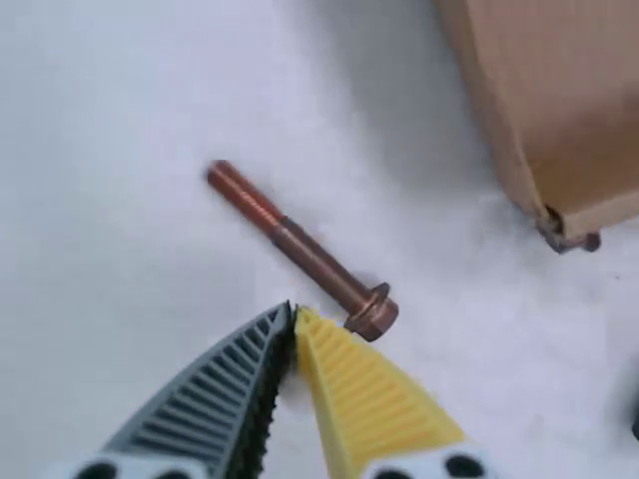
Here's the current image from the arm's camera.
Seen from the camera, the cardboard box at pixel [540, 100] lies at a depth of 5.0 in.
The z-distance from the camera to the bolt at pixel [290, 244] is 5.5 in.
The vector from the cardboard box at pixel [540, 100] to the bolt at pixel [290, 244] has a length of 3.2 in.
